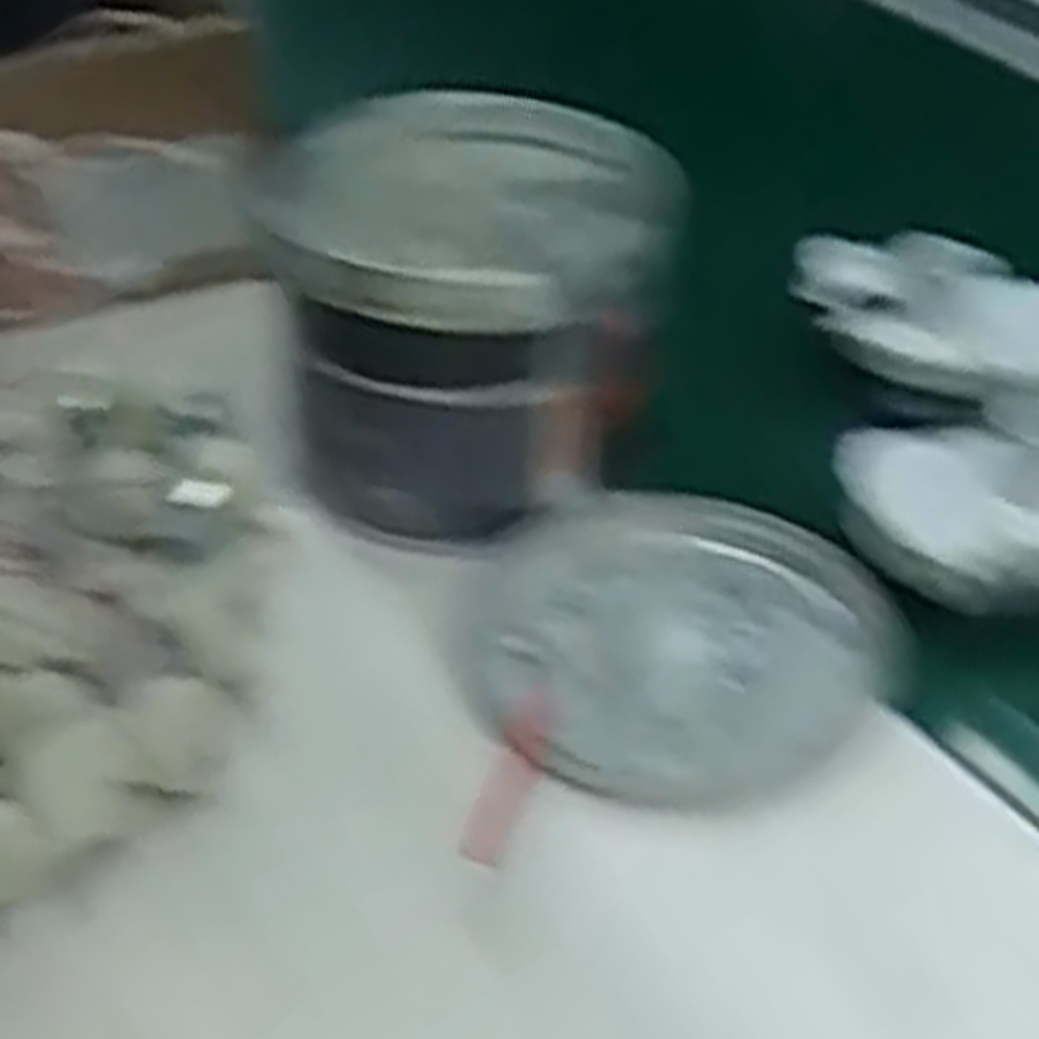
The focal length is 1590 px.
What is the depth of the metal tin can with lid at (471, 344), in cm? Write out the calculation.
Opposite edges: (462, 90), (462, 545)
Physical span ≈ 15.7 cm
Span in pixels = 545 − 90 = 455 px
Depth = focal length × physical span ÷ span in pixels = 1590 × 15.7 ÷ 455 = 54.9 cm
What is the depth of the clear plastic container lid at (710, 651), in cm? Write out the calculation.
Opposite edges: (456, 651), (907, 651)
Physical span ≈ 14.2 cm
Span in pixels = 907 − 456 = 451 px
Depth = focal length × physical span ÷ span in pixels = 1590 × 14.2 ÷ 451 = 50.1 cm
